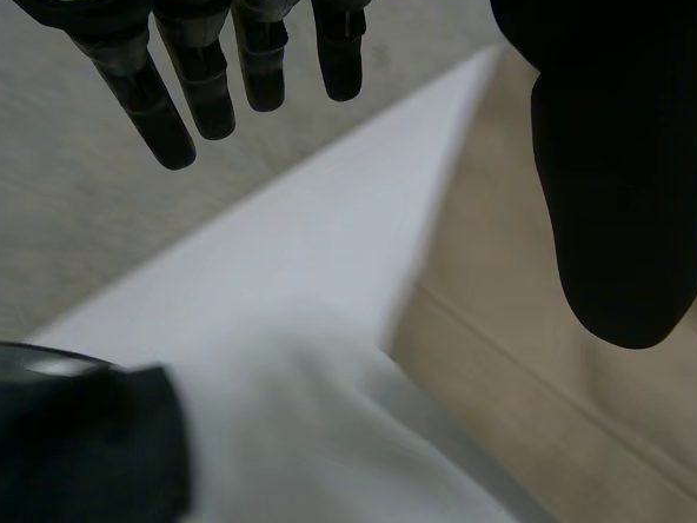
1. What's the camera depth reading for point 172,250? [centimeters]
52.9
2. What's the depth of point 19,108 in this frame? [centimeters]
43.8
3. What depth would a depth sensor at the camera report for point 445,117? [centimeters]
58.8
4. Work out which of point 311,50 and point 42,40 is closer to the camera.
point 42,40
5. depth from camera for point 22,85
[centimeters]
43.7
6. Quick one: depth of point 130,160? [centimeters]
50.2
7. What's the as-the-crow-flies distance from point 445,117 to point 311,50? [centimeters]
19.1
